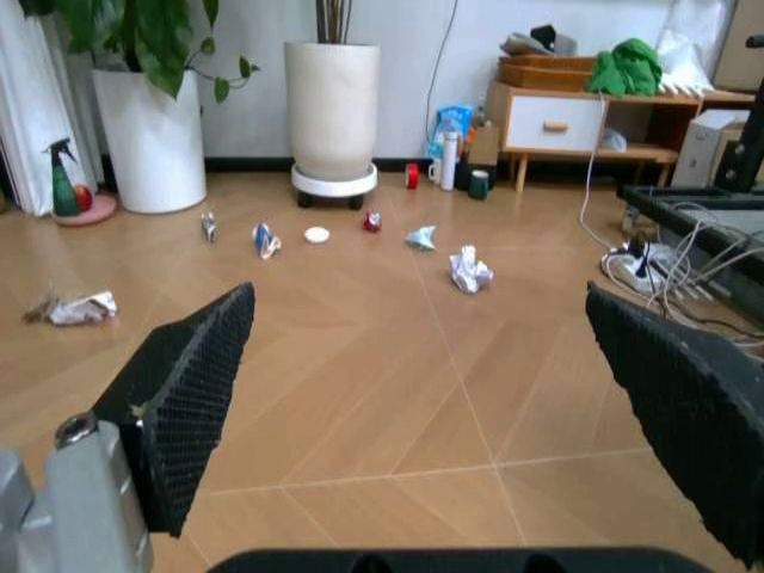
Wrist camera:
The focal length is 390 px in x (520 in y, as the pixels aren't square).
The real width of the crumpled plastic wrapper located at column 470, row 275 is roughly 0.108 metres.
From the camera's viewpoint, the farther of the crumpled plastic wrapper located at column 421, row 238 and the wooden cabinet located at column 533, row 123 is the wooden cabinet.
